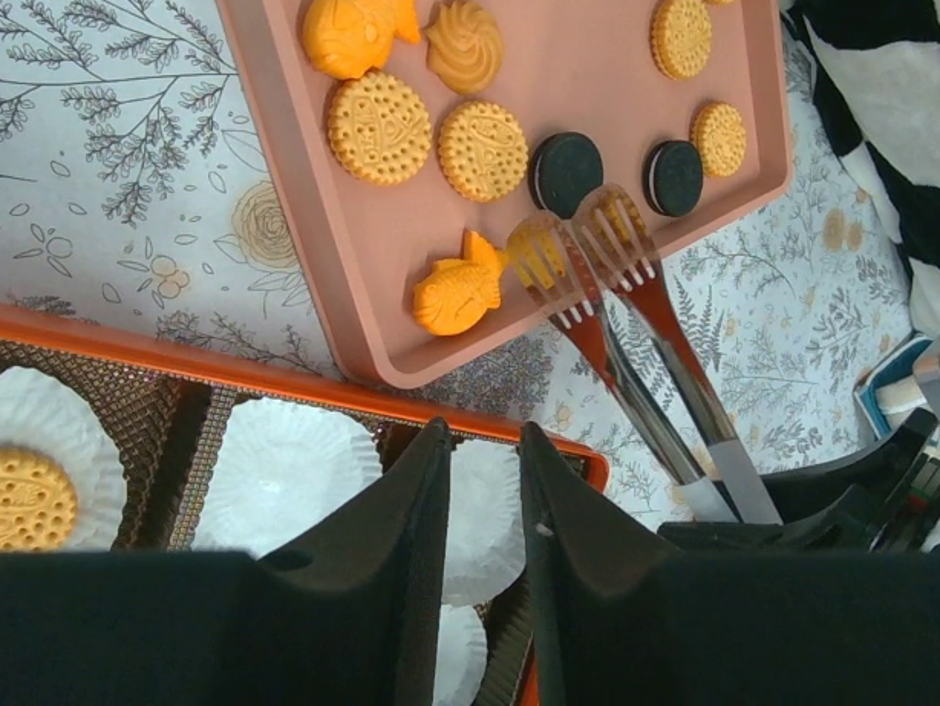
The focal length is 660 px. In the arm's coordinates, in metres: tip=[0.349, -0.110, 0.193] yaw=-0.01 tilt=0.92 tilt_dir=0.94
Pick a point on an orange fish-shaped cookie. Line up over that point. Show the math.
Orange fish-shaped cookie: pixel (360, 16)
Spot straight below the gripper: (241, 331)
Error right in the picture ≈ 0.045 m
Error up in the picture ≈ 0.132 m
Picture right, in the arm's axes = (cos(yaw), sin(yaw)) = (cos(-0.01), sin(-0.01)) = (1.000, -0.010)
Picture up, in the arm's axes = (-sin(yaw), cos(yaw)) = (0.010, 1.000)
Move = error right · picture right + error up · picture up = 0.045 · (1.000, -0.010) + 0.132 · (0.010, 1.000) = (0.046, 0.132) m
Goal = tip + move = (0.349, -0.110) + (0.046, 0.132) = (0.395, 0.022) m
Distance to move = √(0.046² + 0.132²) = 0.140 m
Lined up before moving (within 0.02 m)? 0.140 ≥ 0.02, so no
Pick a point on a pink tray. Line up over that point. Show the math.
Pink tray: pixel (580, 81)
Spot straight below the gripper: (241, 331)
Error right in the picture ≈ 0.185 m
Error up in the picture ≈ 0.127 m
Picture right, in the arm's axes = (cos(yaw), sin(yaw)) = (cos(-0.01), sin(-0.01)) = (1.000, -0.010)
Picture up, in the arm's axes = (-sin(yaw), cos(yaw)) = (0.010, 1.000)
Move = error right · picture right + error up · picture up = 0.185 · (1.000, -0.010) + 0.127 · (0.010, 1.000) = (0.186, 0.125) m
Goal = tip + move = (0.349, -0.110) + (0.186, 0.125) = (0.535, 0.015) m
Distance to move = √(0.186² + 0.125²) = 0.224 m
Lined up before moving (within 0.02 m)? 0.224 ≥ 0.02, so no
